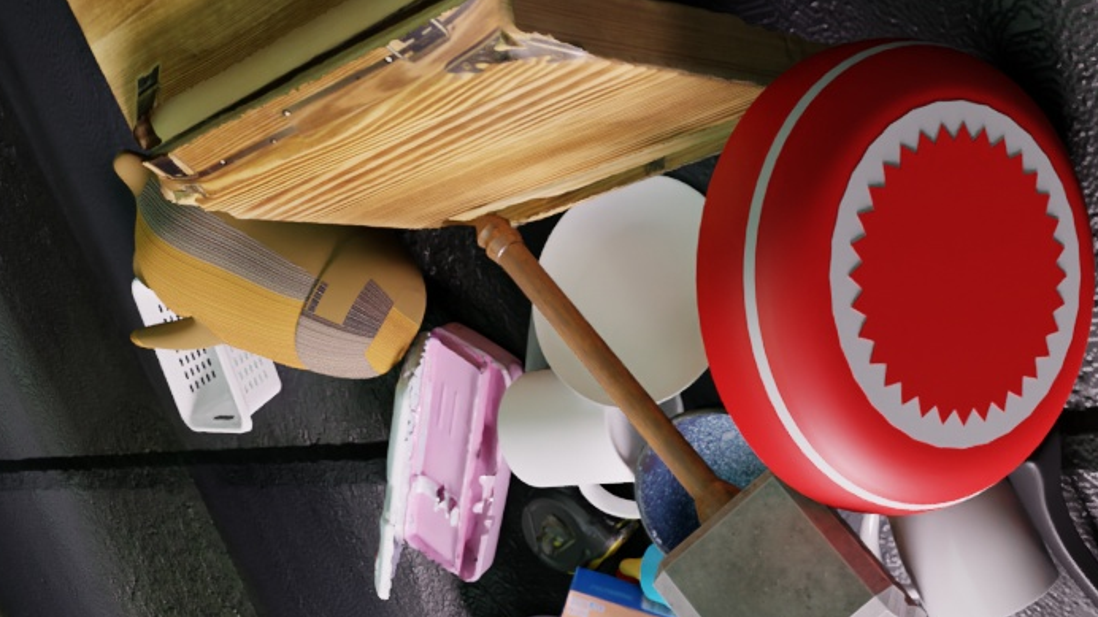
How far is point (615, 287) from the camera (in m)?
0.828
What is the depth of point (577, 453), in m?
0.866
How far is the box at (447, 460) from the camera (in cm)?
99.8
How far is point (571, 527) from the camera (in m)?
0.950
